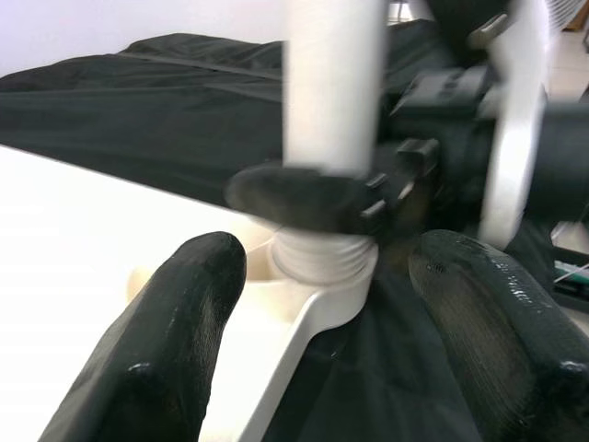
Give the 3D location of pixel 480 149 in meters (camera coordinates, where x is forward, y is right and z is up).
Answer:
(0.112, 0.056, 0.021)

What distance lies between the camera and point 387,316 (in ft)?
0.640

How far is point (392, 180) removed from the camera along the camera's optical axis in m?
0.110

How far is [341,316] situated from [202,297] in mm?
128

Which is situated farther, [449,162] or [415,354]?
[415,354]

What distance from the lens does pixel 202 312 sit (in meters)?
0.067

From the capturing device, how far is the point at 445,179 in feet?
0.390

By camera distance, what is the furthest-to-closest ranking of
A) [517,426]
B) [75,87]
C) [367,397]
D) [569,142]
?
[75,87] → [367,397] → [569,142] → [517,426]

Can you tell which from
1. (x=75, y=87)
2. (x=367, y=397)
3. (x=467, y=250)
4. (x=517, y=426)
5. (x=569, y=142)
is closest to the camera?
(x=517, y=426)

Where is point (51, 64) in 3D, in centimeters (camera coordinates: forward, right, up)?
(41.8, -27.5, 17.4)

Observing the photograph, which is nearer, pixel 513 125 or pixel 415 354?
pixel 513 125

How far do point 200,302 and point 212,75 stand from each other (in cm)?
42.3

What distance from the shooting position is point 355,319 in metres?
0.196

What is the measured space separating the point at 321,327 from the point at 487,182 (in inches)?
4.16

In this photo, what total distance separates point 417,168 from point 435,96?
3.0 cm

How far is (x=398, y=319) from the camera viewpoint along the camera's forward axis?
0.634ft

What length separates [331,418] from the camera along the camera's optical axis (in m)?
0.159

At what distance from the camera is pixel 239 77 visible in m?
0.434

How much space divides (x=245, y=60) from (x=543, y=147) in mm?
439

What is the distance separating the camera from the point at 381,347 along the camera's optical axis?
0.182m

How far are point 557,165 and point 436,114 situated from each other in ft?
0.121

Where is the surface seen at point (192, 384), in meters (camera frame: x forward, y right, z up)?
(0.062, -0.017, -0.028)

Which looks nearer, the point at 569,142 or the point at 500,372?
the point at 500,372
